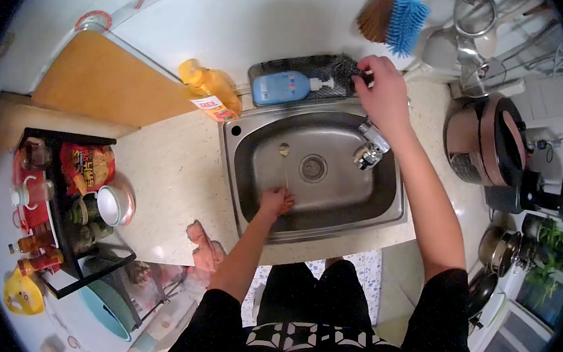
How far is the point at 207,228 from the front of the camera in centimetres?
61.4

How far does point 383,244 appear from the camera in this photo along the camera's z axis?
58.0cm

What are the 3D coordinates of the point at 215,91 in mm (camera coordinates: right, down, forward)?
(-163, -207, 455)

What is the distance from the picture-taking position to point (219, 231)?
608 mm

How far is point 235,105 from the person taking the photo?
0.53 meters

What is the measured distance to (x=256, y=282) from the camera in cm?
142.7

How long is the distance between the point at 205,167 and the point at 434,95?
32.24 inches

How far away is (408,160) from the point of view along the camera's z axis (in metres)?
0.26

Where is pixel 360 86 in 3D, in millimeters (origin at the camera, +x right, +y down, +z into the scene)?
(131, -147, 296)

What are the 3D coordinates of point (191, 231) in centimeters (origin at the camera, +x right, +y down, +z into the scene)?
(-29.5, 18.2, 60.4)

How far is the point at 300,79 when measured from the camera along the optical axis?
0.42m

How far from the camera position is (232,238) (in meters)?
0.60

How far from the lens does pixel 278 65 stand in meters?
0.42

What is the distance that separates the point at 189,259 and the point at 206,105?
1.685ft
